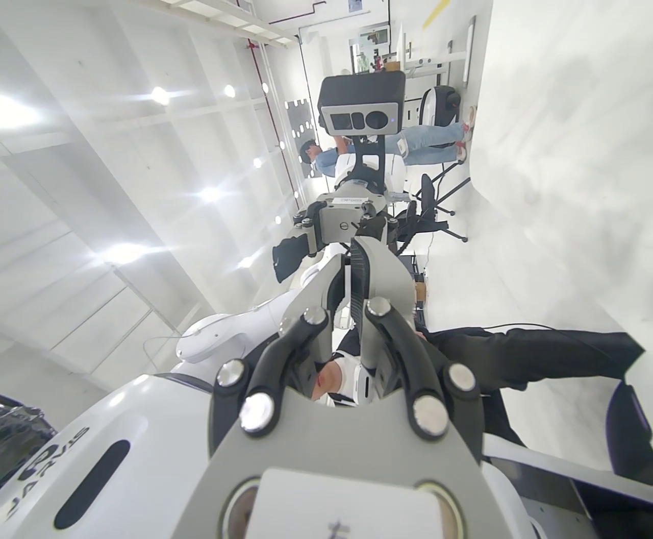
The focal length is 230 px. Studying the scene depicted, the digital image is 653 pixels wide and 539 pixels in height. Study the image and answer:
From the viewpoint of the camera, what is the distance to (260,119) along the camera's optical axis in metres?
5.183

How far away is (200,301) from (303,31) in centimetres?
597.3

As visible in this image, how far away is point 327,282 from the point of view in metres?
0.104

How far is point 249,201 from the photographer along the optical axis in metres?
4.786

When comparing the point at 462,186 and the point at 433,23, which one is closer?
the point at 462,186

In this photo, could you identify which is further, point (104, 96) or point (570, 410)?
point (104, 96)

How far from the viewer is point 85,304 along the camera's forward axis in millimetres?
2789

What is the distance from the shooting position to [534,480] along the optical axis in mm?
303

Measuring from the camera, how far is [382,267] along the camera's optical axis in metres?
0.105

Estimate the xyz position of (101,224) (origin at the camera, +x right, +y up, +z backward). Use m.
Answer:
(-3.122, 0.351, -2.908)

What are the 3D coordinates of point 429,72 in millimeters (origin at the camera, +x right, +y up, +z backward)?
(916, 1982, -2503)

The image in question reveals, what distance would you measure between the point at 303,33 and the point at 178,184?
14.104 feet

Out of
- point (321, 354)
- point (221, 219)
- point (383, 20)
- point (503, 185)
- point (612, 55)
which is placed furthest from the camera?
point (383, 20)

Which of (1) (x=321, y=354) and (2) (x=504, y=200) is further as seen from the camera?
(2) (x=504, y=200)

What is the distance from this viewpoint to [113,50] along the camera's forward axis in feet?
9.748

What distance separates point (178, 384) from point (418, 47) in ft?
16.958

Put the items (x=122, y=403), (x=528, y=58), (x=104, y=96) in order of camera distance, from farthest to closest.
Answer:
(x=104, y=96)
(x=122, y=403)
(x=528, y=58)

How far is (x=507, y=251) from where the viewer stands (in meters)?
1.596

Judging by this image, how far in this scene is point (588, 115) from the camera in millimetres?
155

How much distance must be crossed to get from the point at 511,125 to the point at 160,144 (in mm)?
4578

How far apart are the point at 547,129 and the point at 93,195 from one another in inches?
168.44

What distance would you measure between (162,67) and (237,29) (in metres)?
2.160

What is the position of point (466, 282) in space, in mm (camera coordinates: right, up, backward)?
(1269, -314, -2396)
